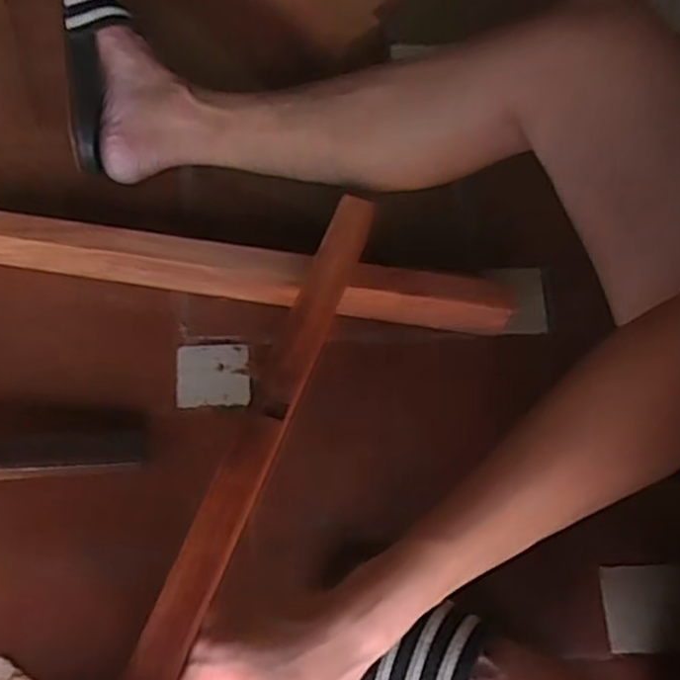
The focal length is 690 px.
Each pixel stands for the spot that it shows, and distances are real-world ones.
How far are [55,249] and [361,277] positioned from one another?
29.7 centimetres

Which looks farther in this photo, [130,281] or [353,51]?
[353,51]

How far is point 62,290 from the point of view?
2.260ft

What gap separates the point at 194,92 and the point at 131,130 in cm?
7.4

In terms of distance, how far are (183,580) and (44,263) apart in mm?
372

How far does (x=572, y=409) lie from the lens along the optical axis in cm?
37.1

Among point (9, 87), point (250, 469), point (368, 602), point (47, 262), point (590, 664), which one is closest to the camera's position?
point (368, 602)

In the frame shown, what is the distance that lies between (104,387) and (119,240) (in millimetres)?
142

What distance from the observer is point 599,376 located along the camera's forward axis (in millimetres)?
371

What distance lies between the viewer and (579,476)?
372mm

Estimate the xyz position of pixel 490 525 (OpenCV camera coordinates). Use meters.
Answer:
(0.079, 0.100, 0.368)

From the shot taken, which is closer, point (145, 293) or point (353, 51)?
point (145, 293)

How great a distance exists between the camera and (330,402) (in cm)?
65.7

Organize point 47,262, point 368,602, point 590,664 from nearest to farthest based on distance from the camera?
point 368,602, point 590,664, point 47,262

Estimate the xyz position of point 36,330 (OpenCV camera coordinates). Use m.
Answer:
(-0.305, -0.009, 0.668)

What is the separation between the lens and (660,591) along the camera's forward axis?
61.7cm

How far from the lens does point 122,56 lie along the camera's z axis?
2.396 ft

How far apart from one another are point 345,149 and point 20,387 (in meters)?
0.38

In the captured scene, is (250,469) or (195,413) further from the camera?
(195,413)

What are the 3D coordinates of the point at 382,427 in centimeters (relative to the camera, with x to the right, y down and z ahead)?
(3.9, 8.7, 66.9)

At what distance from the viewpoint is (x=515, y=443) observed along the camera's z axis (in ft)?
1.24

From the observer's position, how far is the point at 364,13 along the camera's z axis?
0.82m

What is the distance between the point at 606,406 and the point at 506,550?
0.09m
